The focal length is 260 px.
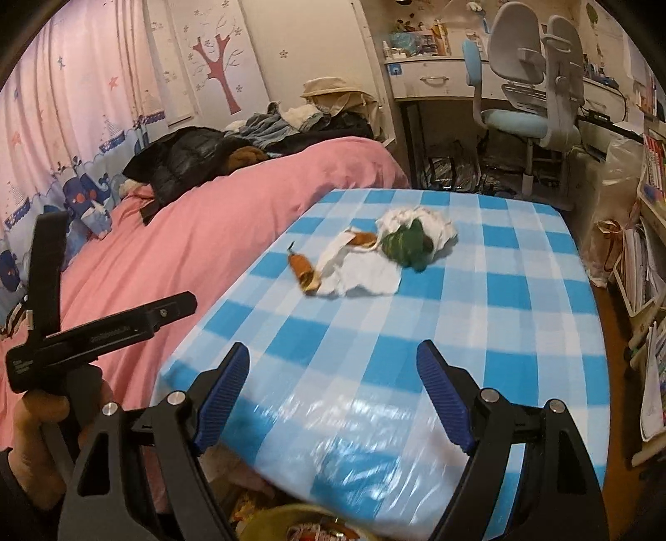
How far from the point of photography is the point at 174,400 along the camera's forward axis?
0.067m

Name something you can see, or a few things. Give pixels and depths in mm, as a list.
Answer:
- small brown scrap [364,238]: 366 mm

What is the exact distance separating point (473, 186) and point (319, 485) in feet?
5.005

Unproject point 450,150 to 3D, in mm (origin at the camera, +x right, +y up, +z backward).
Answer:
(719, 792, -1316)

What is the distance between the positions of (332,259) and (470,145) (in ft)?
5.035

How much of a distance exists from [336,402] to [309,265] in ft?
0.614

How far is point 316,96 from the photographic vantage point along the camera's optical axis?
0.948 meters

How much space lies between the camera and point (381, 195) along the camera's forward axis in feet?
1.601

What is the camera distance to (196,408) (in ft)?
0.225

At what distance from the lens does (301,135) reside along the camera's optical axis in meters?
0.866

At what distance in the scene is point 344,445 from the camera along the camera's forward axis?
171mm

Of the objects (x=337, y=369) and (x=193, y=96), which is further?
(x=193, y=96)

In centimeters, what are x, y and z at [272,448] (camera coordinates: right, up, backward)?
(-5.1, -14.2, -17.7)

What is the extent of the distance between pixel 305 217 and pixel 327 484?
438 millimetres

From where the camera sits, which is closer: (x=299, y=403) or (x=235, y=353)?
(x=235, y=353)

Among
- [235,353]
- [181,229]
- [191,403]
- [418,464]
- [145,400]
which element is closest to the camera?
[191,403]

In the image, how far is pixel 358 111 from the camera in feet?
3.106

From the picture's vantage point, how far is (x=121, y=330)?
109 millimetres
